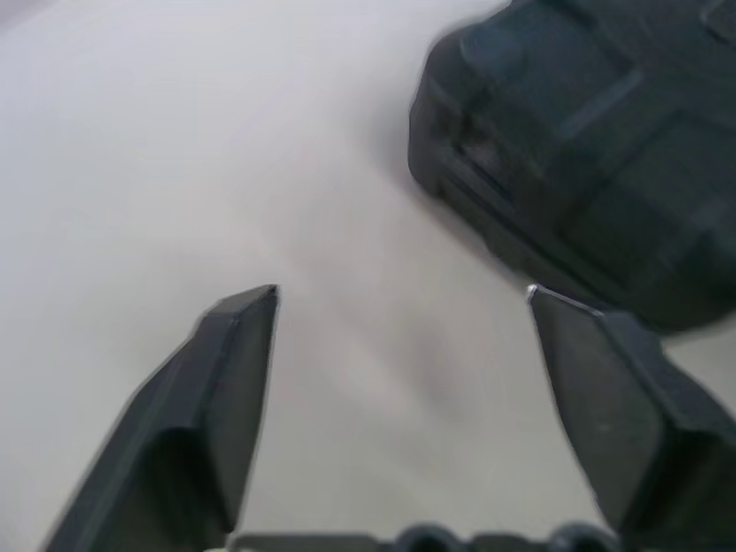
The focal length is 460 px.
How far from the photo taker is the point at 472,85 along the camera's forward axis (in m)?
0.147

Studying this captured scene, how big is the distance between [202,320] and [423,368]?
89 millimetres

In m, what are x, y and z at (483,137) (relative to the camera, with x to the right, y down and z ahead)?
(0.038, -0.047, 0.150)

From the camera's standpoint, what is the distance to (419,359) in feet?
0.500

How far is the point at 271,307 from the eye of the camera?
0.099 metres

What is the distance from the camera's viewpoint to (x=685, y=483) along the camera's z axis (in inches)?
2.45

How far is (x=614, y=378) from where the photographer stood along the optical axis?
70mm

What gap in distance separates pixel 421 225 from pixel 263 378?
0.105 meters

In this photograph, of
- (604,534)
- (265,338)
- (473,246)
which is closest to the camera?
(604,534)

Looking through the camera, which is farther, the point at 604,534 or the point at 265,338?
the point at 265,338

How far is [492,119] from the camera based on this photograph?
0.145m

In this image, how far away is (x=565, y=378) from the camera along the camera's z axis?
8.7 centimetres

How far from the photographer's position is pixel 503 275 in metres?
0.170

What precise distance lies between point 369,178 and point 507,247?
0.198 ft

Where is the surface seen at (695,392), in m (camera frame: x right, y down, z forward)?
(0.045, 0.016, 0.062)

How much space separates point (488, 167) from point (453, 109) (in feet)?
0.074

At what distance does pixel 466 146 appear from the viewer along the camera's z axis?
157 millimetres

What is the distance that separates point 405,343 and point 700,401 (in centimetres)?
10.0

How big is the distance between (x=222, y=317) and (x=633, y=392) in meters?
0.065

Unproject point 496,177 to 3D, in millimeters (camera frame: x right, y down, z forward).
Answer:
(44, -35, 155)

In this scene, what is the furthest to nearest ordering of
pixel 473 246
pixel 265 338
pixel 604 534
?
pixel 473 246, pixel 265 338, pixel 604 534

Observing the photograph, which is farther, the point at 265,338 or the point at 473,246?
the point at 473,246
